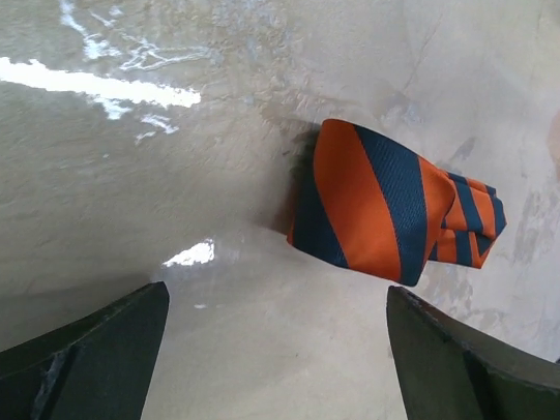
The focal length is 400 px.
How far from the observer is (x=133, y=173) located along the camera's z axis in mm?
141

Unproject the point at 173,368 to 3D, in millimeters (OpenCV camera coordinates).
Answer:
(-44, 66, 166)

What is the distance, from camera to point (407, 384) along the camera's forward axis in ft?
0.383

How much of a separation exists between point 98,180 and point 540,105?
1.305 feet

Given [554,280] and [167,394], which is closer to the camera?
[167,394]

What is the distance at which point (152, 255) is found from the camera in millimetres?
151

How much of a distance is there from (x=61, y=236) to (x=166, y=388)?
0.078m

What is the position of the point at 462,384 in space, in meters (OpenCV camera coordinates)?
(0.037, 0.036, 0.080)

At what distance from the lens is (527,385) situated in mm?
60

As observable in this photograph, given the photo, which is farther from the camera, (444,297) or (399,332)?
(444,297)

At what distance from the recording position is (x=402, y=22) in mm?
218

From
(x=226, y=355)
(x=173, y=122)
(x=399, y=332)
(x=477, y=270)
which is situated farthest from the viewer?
(x=477, y=270)

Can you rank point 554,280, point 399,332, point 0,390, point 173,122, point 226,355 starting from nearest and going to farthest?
1. point 0,390
2. point 399,332
3. point 173,122
4. point 226,355
5. point 554,280

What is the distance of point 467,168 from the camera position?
30.0cm

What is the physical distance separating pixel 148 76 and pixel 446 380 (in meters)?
0.127

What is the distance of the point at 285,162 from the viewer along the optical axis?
184 mm

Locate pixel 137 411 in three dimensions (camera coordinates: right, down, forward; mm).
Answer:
(-43, 60, 120)

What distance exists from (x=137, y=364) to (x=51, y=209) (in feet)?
0.179

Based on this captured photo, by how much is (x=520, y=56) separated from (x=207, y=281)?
314 millimetres

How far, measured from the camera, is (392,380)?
11.46 inches

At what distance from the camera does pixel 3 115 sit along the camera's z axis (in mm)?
115

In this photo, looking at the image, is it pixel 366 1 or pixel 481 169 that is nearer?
pixel 366 1

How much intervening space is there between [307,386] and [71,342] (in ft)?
0.548
